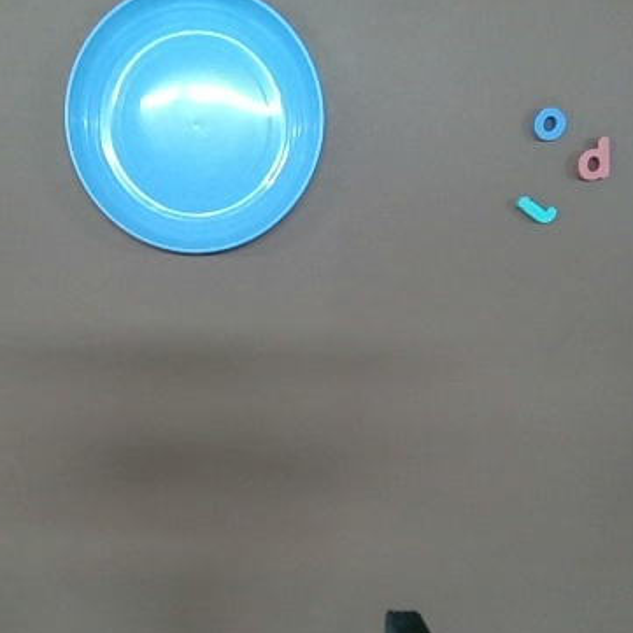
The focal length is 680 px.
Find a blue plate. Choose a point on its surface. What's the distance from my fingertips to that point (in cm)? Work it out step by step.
Where the fingertips would meet: pixel (187, 625), depth ~ 16.4 cm
Blue plate: pixel (195, 116), depth ~ 53.4 cm
Ahead = object depth - fingertip depth = 53.4 - 16.4 = 37.0 cm
Right of the fingertips ~ -1.7 cm
Down from the fingertips ~ -26.1 cm
Total distance = sqrt(ahead**2 + right**2 + down**2) = sqrt(37.0**2 + (-1.7)**2 + (-26.1)**2) = 45.3 cm
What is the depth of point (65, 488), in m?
0.617
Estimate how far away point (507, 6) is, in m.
0.520
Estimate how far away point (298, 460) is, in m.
0.612
